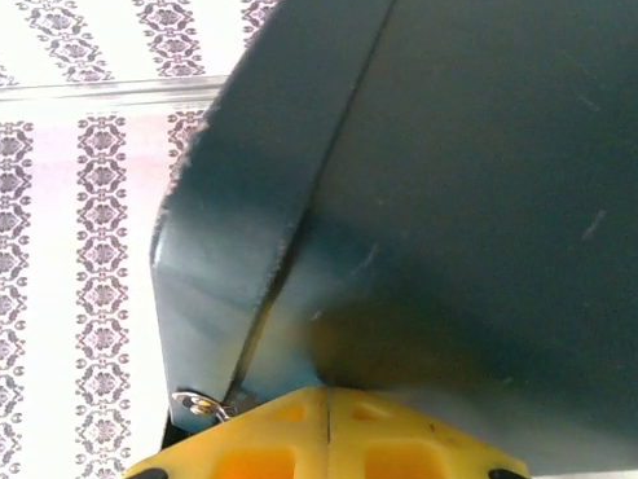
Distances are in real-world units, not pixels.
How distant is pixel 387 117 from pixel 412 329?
3.0 cm

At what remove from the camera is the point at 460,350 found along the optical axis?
2.78 inches

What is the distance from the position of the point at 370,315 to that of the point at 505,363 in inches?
0.77

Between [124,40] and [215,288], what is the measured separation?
2.355 feet

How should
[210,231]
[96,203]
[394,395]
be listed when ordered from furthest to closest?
[96,203], [394,395], [210,231]

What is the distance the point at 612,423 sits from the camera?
0.07m

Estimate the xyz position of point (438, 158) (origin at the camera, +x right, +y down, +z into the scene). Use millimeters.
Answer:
(17, -12, 73)

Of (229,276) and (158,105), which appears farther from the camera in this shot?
(158,105)

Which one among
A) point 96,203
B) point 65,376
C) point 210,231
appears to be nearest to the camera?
point 210,231

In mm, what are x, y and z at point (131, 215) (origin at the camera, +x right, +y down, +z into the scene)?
(-275, -35, 748)

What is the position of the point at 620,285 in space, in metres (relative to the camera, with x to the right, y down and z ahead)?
(0.043, 0.006, 0.071)

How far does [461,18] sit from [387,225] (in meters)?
0.04

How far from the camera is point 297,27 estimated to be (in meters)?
0.07

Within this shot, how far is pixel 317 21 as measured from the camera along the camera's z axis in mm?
75

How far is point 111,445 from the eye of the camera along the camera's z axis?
0.67 metres

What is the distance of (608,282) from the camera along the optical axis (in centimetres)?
7.1

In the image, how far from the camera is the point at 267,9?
0.66 meters

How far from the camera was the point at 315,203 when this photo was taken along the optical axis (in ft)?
0.21

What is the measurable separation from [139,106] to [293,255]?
0.79 m

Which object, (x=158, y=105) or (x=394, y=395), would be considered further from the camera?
(x=158, y=105)

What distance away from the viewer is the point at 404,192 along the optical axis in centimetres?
7.0

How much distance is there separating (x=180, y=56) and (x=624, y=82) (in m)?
0.73

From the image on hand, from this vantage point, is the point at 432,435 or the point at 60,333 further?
the point at 60,333
